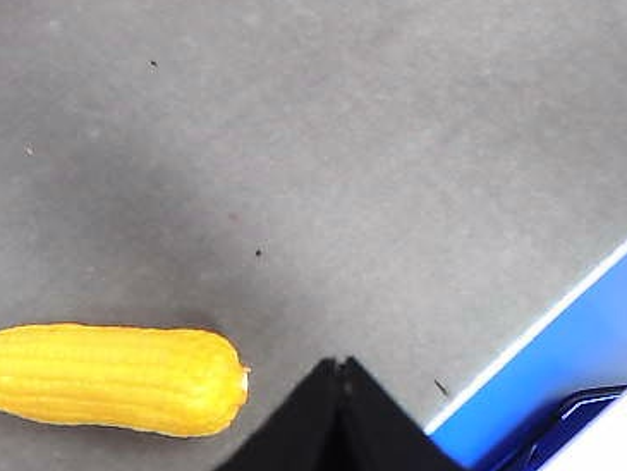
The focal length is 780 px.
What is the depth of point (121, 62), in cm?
45.5
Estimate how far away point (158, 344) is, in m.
0.35
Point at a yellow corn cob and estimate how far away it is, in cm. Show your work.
Pixel: (170, 380)
Edges: (98, 423), (103, 327)
Apparent size = √((103 − 98)² + (423 − 327)²) = 96 px
True size ≈ 4.2 cm
Distance from the camera = focal length × true size / apparent size = 780 × 4.2 / 96 = 34.1 cm
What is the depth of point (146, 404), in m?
0.34
